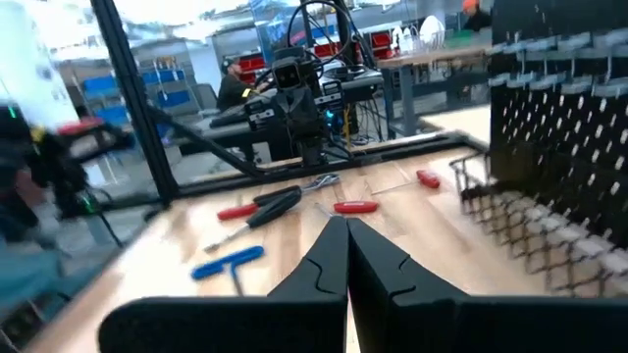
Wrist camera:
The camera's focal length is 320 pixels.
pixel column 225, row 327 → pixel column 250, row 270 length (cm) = 40.0
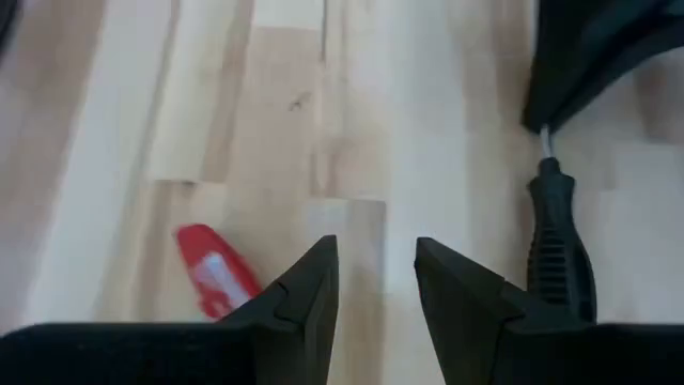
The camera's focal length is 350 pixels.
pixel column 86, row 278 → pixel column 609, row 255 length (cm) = 28.4
